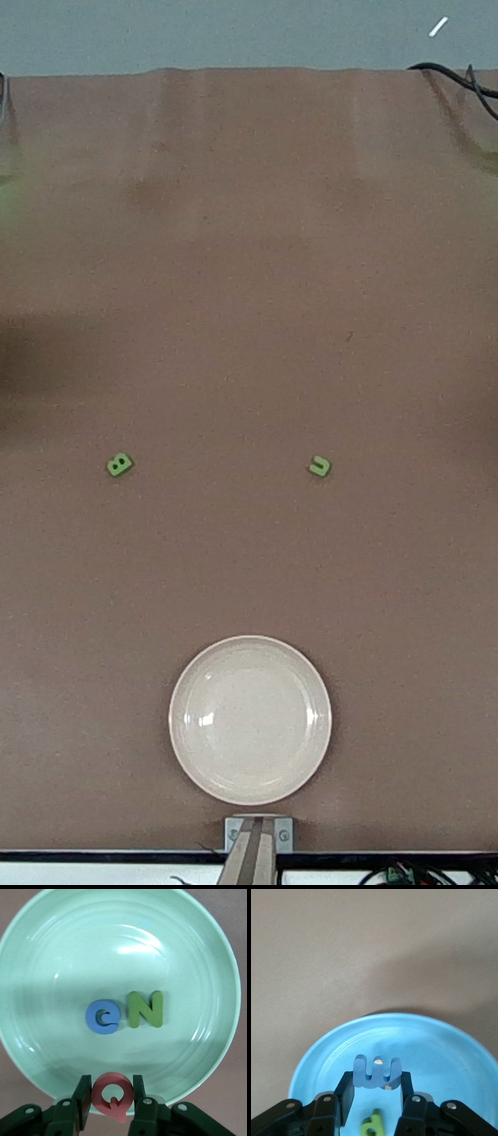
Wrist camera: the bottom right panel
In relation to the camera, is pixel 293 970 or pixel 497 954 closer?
pixel 497 954

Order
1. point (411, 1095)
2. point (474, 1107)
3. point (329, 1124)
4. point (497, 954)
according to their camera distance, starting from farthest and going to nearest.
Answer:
point (474, 1107)
point (497, 954)
point (411, 1095)
point (329, 1124)

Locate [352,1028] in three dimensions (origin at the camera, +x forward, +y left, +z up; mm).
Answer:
(172, 19, -14)

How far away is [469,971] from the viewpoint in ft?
0.537

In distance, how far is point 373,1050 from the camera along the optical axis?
0.186m

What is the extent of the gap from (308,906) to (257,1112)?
0.223m

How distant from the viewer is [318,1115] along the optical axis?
0.097m

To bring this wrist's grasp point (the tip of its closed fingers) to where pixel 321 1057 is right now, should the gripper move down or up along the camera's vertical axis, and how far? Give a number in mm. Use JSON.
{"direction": "up", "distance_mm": 22}

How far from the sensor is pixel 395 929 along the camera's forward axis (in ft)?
0.552

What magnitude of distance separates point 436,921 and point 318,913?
0.334ft

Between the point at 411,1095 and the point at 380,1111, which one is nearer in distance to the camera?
the point at 411,1095

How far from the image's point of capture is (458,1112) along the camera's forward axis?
99mm

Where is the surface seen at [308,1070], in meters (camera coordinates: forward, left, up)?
(0.188, 0.061, -0.053)

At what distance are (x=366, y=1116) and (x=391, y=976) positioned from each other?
0.142m

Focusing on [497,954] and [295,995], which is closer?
[497,954]

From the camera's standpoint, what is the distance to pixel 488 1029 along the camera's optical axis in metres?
0.169

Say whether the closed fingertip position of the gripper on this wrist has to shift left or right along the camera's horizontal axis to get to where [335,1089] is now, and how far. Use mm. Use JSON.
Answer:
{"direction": "left", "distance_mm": 27}

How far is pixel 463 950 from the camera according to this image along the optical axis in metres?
0.162

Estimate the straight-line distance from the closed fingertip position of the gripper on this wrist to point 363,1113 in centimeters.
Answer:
5.6

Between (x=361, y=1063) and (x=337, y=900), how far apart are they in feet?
0.450

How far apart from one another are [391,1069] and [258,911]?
181mm

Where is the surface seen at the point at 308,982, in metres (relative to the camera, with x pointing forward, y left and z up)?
(0.191, 0.061, 0.028)

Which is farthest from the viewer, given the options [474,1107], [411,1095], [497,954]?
[474,1107]

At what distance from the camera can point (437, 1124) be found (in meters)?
0.102

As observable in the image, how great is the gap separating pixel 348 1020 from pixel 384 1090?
77 millimetres

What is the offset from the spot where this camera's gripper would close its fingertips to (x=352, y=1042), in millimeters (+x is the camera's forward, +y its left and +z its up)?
(23, 22, 36)

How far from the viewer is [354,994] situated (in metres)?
0.185
